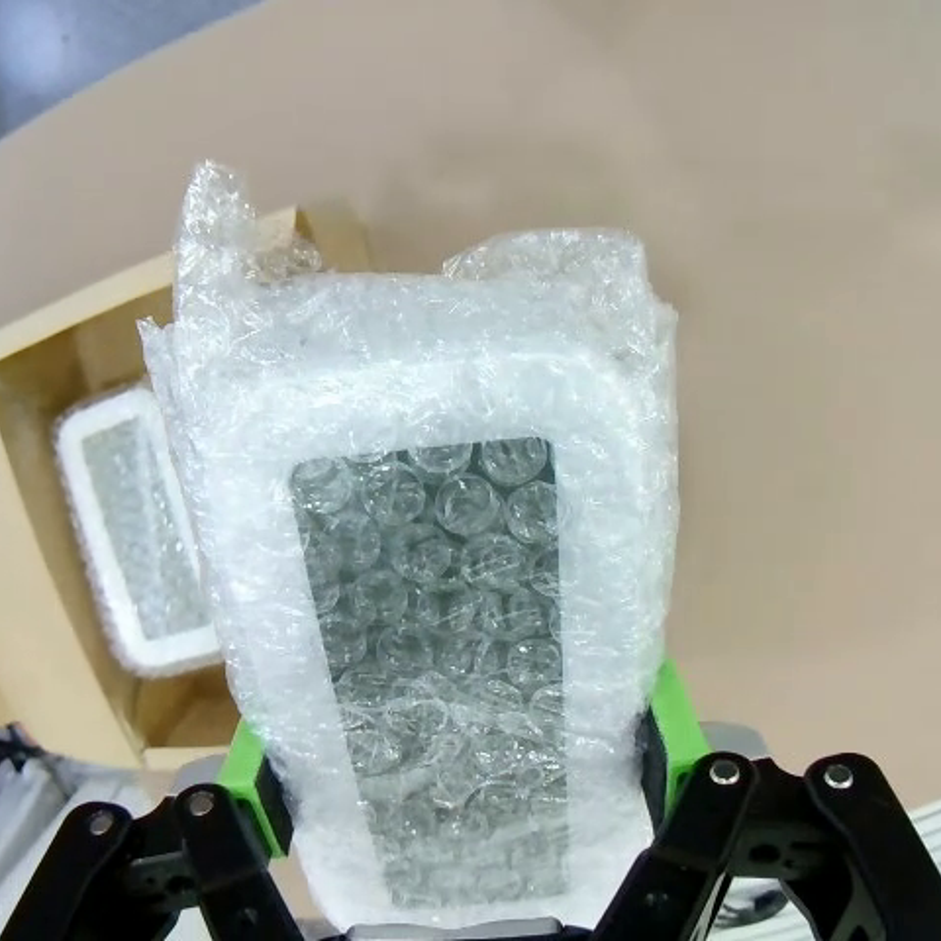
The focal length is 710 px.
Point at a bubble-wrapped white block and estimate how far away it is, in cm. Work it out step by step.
Location: (451, 745)
Edge pixels: (198, 546), (673, 542)
Apparent size = sqrt((673 - 198)^2 + (546 - 542)^2) = 475 px
True size: about 7.7 cm
Distance = focal length * true size / apparent size = 710 * 7.7 / 475 = 11.5 cm
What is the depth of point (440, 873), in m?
0.135
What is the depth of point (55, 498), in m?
0.325
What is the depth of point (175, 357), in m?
0.102
